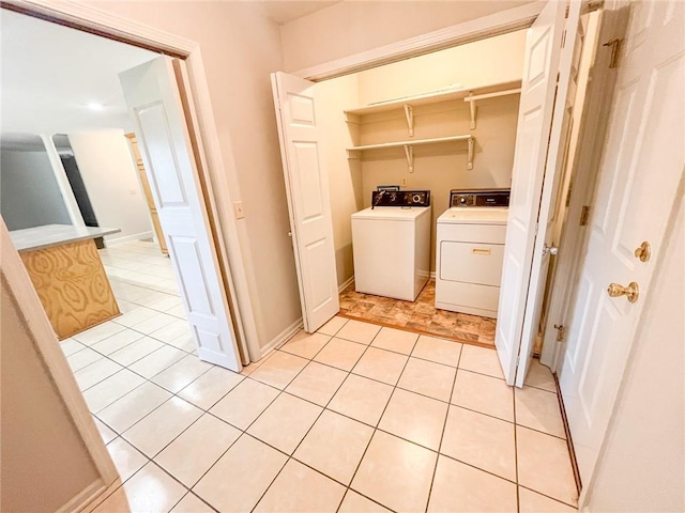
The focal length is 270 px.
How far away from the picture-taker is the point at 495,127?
254 centimetres

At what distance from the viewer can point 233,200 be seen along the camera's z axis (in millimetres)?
1713

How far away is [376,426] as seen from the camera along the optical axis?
146cm

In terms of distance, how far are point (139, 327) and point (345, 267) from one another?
2144 millimetres

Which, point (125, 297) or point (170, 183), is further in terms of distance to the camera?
point (125, 297)

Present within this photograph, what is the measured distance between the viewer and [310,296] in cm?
224

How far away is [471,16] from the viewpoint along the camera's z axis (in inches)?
54.9

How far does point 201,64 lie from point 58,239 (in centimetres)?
226

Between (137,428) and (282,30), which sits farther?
(282,30)

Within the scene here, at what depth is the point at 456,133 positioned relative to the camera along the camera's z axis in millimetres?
2699

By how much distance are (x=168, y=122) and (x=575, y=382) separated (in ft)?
8.18

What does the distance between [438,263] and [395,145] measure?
1.34 metres

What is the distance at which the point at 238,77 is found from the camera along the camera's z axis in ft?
5.49

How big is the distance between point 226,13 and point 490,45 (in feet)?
7.06

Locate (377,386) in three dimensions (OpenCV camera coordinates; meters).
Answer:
(0.22, 0.82, 1.73)

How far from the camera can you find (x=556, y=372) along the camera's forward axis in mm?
1694

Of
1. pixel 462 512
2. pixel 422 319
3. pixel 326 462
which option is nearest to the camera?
pixel 462 512

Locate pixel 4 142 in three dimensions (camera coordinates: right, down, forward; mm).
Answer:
(-6479, -2187, 5266)

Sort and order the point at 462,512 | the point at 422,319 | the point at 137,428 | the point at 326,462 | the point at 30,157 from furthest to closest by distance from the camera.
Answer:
the point at 30,157
the point at 422,319
the point at 137,428
the point at 326,462
the point at 462,512

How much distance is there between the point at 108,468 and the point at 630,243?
233cm

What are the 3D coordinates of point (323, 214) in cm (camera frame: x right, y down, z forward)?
(-15, -35, 226)

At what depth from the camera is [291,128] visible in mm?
1871
